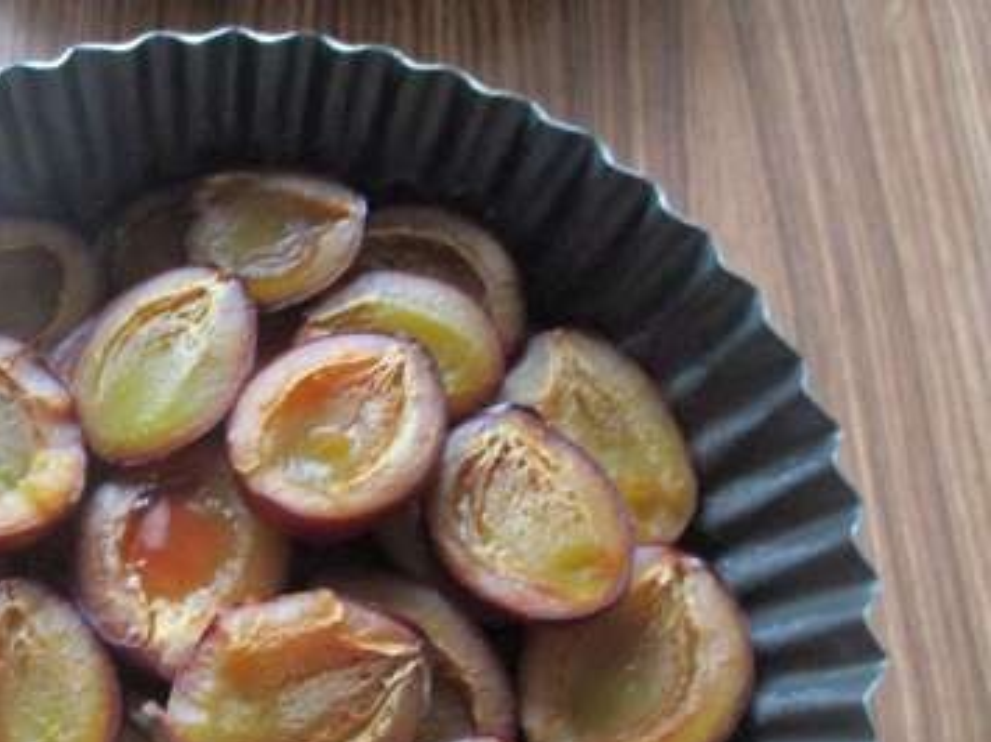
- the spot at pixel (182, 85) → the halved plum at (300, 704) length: 0.132 meters
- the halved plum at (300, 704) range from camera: 0.490 meters
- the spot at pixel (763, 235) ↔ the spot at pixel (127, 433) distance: 0.156 meters
